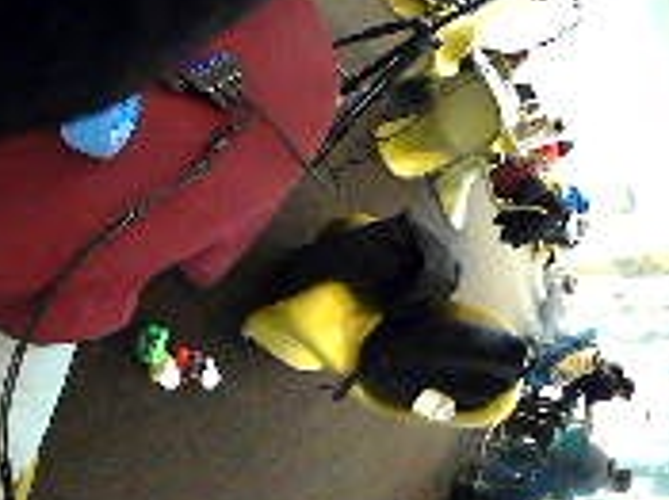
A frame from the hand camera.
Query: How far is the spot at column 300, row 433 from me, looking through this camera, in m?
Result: That's 1.040 metres.
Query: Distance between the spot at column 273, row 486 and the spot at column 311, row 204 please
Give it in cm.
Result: Somewhere around 122.9 centimetres.
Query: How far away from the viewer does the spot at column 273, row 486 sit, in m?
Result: I'd say 0.907 metres.
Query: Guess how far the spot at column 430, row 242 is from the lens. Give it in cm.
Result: It's about 82.8 centimetres away.
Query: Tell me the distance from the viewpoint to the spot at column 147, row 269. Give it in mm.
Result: I'd estimate 253 millimetres.
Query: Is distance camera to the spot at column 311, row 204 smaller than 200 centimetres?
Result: Yes
